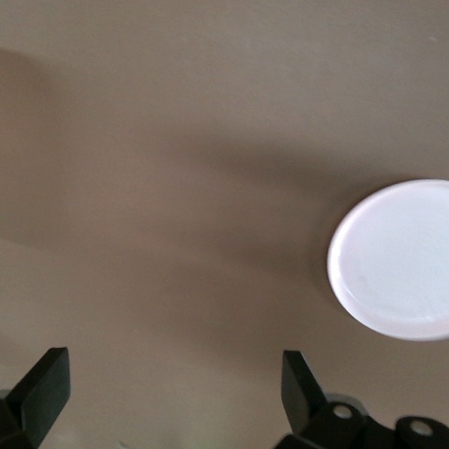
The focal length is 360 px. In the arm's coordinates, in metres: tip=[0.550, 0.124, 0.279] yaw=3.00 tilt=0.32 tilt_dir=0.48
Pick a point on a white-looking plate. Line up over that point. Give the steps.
White-looking plate: pixel (413, 257)
Where the gripper would land: (255, 207)
Error right in the image ≈ 0.177 m
Error up in the image ≈ -0.046 m
Image right, in the arm's axes = (cos(yaw), sin(yaw)) = (cos(3.00), sin(3.00)) = (-0.990, 0.141)
Image up, in the arm's axes = (-sin(yaw), cos(yaw)) = (-0.141, -0.990)
Move = error right · image right + error up · image up = 0.177 · (-0.990, 0.141) + (-0.046) · (-0.141, -0.990) = (-0.169, 0.070) m
Target = tip + move = (0.550, 0.124) + (-0.169, 0.070) = (0.381, 0.194) m
Distance to move = √((-0.169)² + 0.070²) = 0.183 m
Lined up already (within 0.02 m)? 0.183 ≥ 0.02, so no
